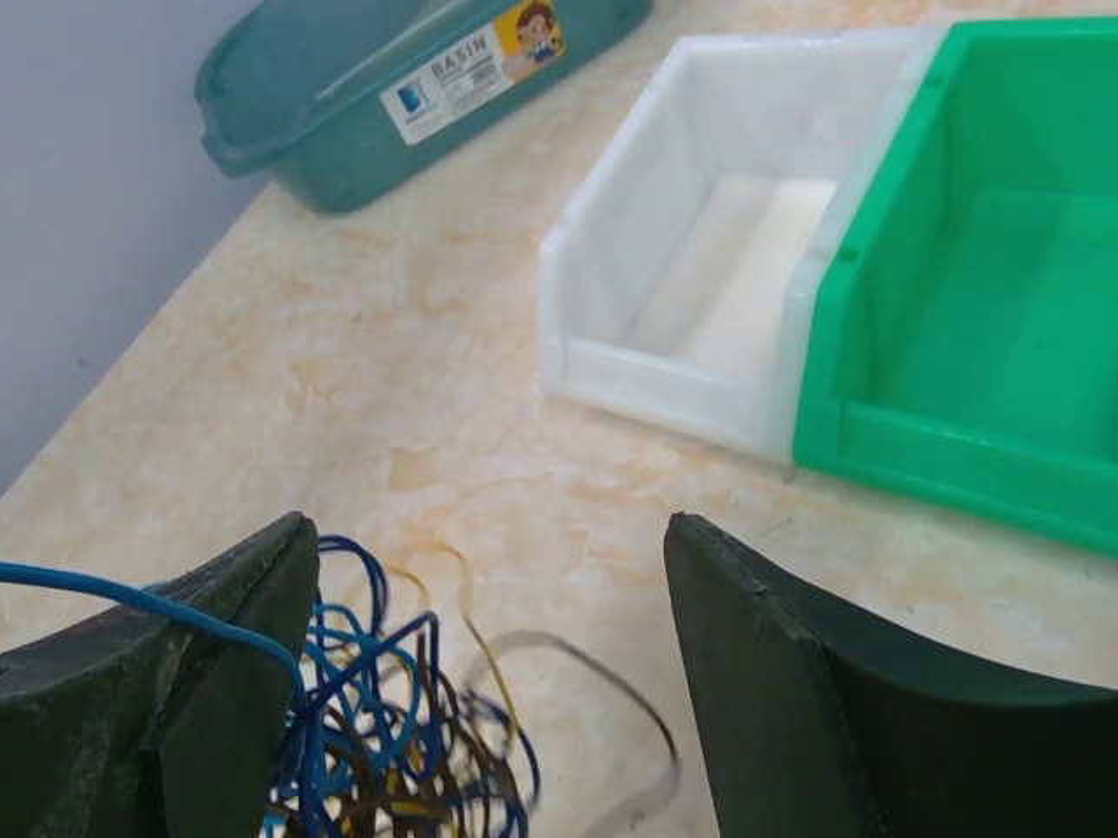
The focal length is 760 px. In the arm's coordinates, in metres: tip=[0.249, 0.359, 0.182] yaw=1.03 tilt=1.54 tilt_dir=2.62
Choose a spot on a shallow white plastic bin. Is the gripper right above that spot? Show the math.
Shallow white plastic bin: pixel (692, 240)
Where the gripper would land: (691, 747)
Error right in the image ≈ 0.040 m
Error up in the image ≈ 0.244 m
Image right, in the arm's axes = (cos(yaw), sin(yaw)) = (cos(1.03), sin(1.03)) = (0.515, 0.857)
Image up, in the arm's axes = (-sin(yaw), cos(yaw)) = (-0.857, 0.515)
Move = error right × image right + error up × image up = 0.040 × (0.515, 0.857) + 0.244 × (-0.857, 0.515) = (-0.189, 0.160) m
New position = tip + move = (0.249, 0.359) + (-0.189, 0.160) = (0.060, 0.519) m
Distance to move = √((-0.189)² + 0.160²) = 0.248 m
Lined up (within 0.02 m)? 0.248 ≥ 0.02, so no
